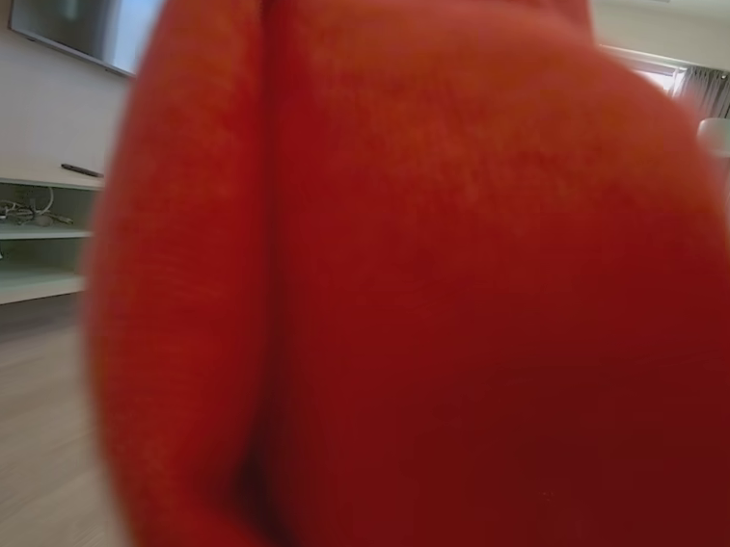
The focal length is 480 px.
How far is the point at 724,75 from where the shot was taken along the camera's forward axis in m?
2.798

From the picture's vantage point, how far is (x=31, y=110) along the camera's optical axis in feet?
4.718

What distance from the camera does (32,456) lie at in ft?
3.049

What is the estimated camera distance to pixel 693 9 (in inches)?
106.85

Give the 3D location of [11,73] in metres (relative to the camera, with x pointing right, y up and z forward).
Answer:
(-1.054, 0.595, 1.347)

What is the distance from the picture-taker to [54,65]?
1.465 m

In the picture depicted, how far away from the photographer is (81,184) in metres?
1.296

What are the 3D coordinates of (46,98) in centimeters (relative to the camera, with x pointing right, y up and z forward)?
(-102.7, 56.4, 147.4)

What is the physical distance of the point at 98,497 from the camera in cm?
87.6

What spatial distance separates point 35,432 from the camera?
3.286 ft

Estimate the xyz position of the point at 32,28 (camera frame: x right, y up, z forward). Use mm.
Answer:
(-966, 712, 1307)

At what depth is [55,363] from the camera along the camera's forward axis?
1.274 m
